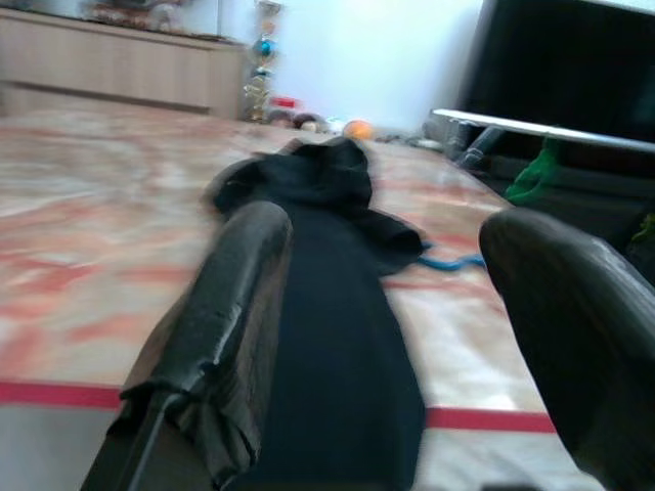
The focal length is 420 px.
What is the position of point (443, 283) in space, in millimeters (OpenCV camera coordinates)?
(111, 39, 399)

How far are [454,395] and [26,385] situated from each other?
23.9 centimetres

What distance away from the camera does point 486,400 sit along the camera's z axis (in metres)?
0.26

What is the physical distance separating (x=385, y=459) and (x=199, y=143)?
663mm

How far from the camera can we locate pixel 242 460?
0.06m

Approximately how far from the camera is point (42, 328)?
24.4cm

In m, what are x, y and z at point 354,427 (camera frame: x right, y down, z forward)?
(0.013, 0.089, 0.200)

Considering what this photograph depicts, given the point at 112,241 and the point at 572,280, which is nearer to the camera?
the point at 572,280

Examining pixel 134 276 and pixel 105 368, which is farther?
pixel 134 276

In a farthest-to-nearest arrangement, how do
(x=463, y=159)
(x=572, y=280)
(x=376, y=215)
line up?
(x=463, y=159) → (x=376, y=215) → (x=572, y=280)

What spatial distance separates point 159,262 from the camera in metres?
0.34

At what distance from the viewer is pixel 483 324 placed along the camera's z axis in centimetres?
34.1

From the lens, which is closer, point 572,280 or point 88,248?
point 572,280

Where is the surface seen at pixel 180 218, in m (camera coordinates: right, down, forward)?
(-0.152, -0.026, 0.425)

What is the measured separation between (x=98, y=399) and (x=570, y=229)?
233 millimetres

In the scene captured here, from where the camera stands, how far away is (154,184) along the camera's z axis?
500 millimetres

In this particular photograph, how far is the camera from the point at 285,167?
43.2 cm

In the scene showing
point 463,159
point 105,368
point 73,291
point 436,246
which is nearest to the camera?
point 105,368

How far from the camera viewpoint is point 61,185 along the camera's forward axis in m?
0.44

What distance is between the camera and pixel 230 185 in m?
0.44

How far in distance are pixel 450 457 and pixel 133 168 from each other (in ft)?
1.64

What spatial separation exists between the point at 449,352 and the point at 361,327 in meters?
0.07

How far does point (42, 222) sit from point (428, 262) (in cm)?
36.4
